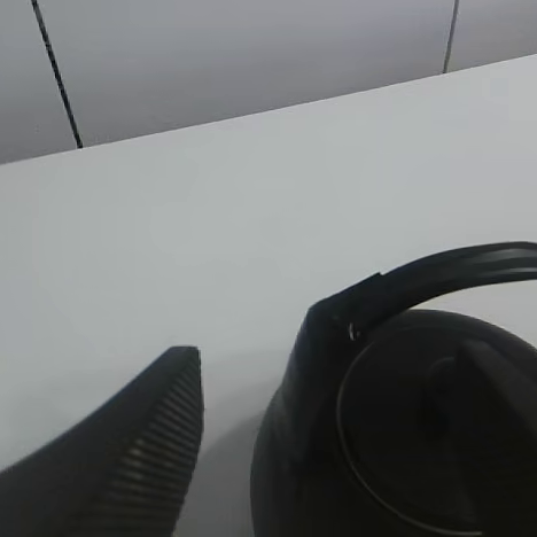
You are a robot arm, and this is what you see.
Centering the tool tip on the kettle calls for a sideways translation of 1.3 centimetres right.
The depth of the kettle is 18.4 centimetres.
